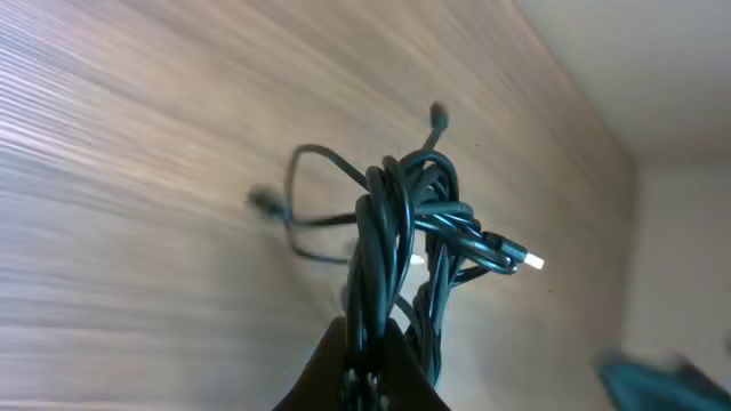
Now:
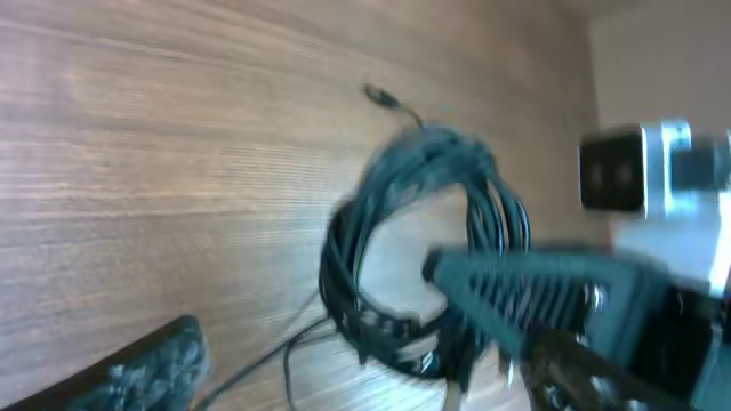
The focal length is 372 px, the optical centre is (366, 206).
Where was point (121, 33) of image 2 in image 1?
[301, 89]
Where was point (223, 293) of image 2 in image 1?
[297, 320]
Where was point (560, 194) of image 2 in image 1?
[584, 323]
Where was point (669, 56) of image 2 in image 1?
[716, 228]
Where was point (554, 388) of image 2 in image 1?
on the gripper
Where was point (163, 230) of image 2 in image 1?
[275, 250]
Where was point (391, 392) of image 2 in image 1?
out of view
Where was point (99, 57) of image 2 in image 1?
[281, 103]
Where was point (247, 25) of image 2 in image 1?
[386, 106]
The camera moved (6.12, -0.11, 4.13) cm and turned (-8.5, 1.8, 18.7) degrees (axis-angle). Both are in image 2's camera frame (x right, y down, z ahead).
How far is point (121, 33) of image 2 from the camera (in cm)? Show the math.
Same point in image 1: (301, 89)
Lens distortion: small
With the camera's turn undone = (301, 89) rotated by (8.5, -1.8, -18.7) degrees = (239, 56)
Parallax in x = 239 − 121 = 118 px
Pixels from centre = 239 − 366 = -127 px
Depth = (focal length × move right − pixels from centre × move ahead) ÷ parallax = (372 × 6.12 − (-127) × 4.13) ÷ 118 = (2276.64 − (-524.51)) ÷ 118 = 2801.15 ÷ 118 = 23.7 cm
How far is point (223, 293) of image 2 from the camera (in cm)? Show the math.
Same point in image 1: (297, 320)
Lens distortion: small
With the camera's turn undone = (297, 320) rotated by (8.5, -1.8, -18.7) degrees = (318, 280)
Parallax in x = 318 − 223 = 95 px
Pixels from centre = 318 − 366 = -48 px
Depth = (focal length × move right − pixels from centre × move ahead) ÷ parallax = (372 × 6.12 − (-48) × 4.13) ÷ 95 = (2276.64 − (-198.24)) ÷ 95 = 2474.88 ÷ 95 = 26.1 cm
